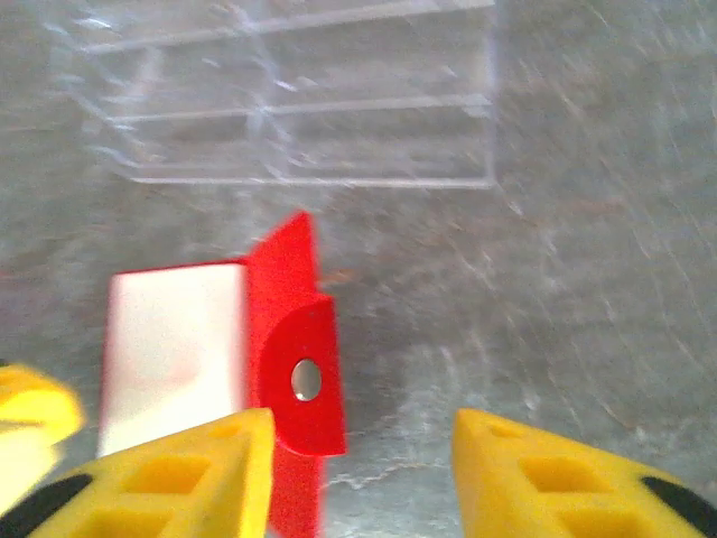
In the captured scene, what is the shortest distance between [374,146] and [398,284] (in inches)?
2.58

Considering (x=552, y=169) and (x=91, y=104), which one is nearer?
(x=552, y=169)

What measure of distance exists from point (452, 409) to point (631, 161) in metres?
0.117

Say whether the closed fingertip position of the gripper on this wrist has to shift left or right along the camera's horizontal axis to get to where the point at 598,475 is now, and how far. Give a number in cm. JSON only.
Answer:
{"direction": "right", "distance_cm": 3.4}

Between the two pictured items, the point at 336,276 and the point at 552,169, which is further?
the point at 336,276

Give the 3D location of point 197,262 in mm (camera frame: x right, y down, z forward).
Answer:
(-83, -1, 220)

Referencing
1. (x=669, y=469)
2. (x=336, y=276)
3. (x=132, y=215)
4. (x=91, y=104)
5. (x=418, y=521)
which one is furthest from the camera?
(x=91, y=104)

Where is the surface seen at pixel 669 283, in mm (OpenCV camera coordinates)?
(109, 6, 154)

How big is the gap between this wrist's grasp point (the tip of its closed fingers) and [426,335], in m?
0.089

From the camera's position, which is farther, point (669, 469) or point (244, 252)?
point (244, 252)

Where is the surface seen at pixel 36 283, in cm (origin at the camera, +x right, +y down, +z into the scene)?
(-19.5, 1.1, 25.9)

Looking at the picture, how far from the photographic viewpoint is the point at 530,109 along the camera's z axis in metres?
0.182

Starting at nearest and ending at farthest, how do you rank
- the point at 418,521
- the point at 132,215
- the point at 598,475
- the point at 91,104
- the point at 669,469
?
1. the point at 598,475
2. the point at 669,469
3. the point at 418,521
4. the point at 132,215
5. the point at 91,104

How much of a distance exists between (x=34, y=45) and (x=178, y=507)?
1.225ft

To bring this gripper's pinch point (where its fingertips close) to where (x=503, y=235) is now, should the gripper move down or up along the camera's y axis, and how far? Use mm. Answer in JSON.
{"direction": "up", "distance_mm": 47}

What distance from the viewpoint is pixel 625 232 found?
0.162 m

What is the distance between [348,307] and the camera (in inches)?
7.54

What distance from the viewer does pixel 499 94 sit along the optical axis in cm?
18.8

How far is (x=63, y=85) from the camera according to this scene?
28.7cm

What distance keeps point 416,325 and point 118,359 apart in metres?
0.147

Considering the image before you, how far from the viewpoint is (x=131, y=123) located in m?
0.259

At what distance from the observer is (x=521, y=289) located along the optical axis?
6.69 inches

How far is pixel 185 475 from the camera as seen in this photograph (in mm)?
72

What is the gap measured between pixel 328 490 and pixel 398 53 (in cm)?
19.8

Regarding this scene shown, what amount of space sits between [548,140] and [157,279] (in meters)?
0.189

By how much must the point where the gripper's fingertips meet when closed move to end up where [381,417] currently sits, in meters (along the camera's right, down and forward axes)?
(0.007, 0.027, 0.085)

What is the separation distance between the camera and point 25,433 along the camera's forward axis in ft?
0.427
